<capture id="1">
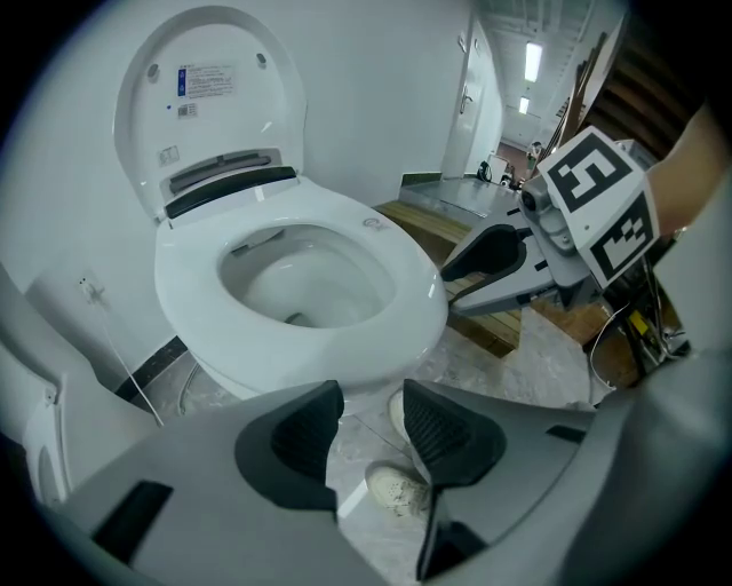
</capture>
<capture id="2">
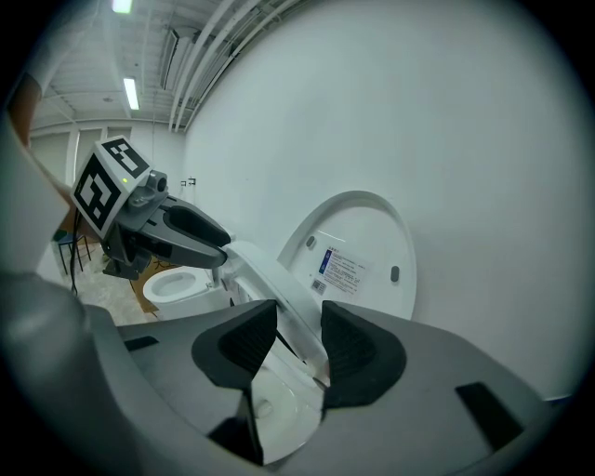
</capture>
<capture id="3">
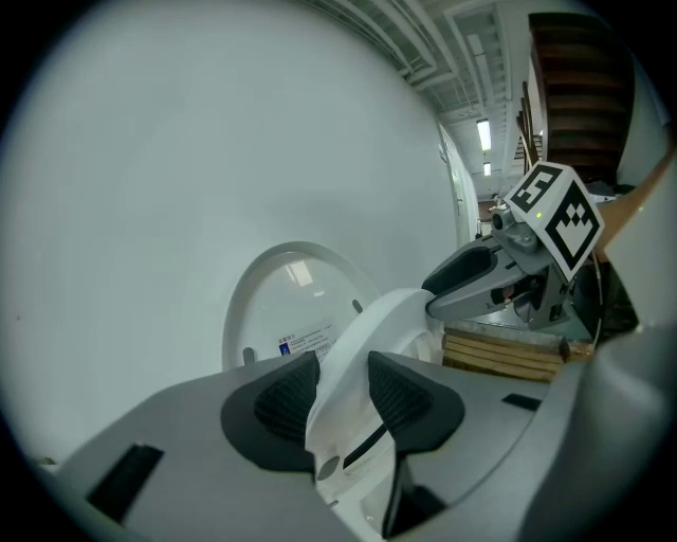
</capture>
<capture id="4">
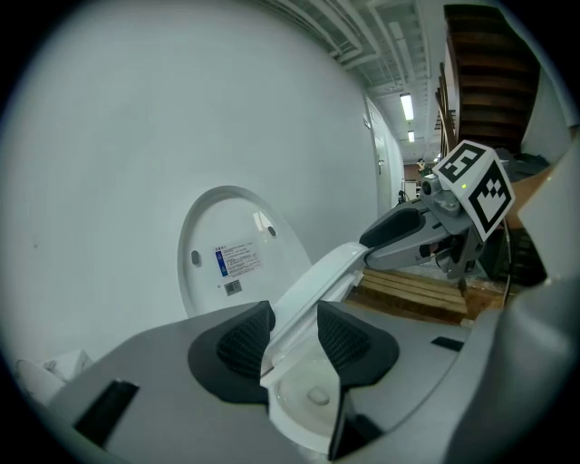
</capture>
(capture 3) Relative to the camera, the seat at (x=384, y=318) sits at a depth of 0.113 m.
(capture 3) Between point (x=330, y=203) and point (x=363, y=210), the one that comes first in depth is point (x=330, y=203).
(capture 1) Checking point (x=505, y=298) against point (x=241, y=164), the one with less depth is point (x=505, y=298).
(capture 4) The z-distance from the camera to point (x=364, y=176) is 1.354 m.
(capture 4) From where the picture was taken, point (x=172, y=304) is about 0.344 m away.
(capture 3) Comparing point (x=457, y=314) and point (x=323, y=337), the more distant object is point (x=323, y=337).
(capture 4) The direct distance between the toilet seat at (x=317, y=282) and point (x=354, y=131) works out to 1.641 m.
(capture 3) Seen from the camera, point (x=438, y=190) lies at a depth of 1.181 m.
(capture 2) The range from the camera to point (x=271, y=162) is 0.668 m.
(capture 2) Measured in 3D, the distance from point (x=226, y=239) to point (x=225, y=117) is 1.566 m.
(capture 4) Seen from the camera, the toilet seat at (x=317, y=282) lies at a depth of 0.107 m.
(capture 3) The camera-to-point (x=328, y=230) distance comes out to 0.449 m.
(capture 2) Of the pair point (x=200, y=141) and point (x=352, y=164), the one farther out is point (x=200, y=141).
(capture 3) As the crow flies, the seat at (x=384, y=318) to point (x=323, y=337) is 0.269 m.
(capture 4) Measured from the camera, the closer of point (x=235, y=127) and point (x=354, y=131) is point (x=235, y=127).
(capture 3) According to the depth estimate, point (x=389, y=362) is 0.080 m from the camera.
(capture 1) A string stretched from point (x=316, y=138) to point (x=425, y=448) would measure 0.855 m.
